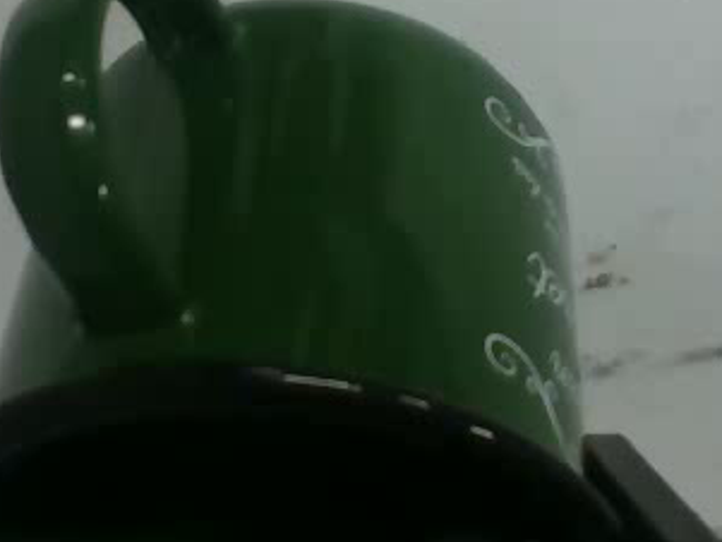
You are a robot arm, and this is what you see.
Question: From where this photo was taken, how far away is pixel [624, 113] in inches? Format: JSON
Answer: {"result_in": 11.8}

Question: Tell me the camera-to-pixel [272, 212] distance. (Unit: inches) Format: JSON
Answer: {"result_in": 5.9}

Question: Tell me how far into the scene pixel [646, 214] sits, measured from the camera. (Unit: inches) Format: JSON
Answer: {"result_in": 12.0}

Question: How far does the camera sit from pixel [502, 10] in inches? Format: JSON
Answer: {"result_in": 11.8}

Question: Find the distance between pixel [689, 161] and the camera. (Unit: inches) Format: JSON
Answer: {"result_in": 11.9}

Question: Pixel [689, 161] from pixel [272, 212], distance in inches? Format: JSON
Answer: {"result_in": 6.7}

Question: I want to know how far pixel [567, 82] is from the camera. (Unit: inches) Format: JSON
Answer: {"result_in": 11.8}

